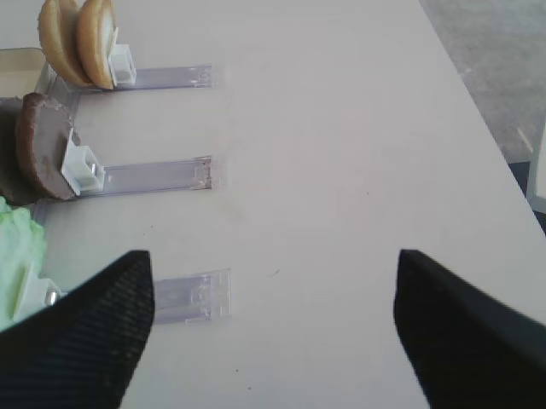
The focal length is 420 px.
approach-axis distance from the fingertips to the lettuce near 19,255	14.8 centimetres
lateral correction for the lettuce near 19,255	Left
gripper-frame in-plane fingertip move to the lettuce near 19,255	17.4 centimetres to the left and 7.9 centimetres down
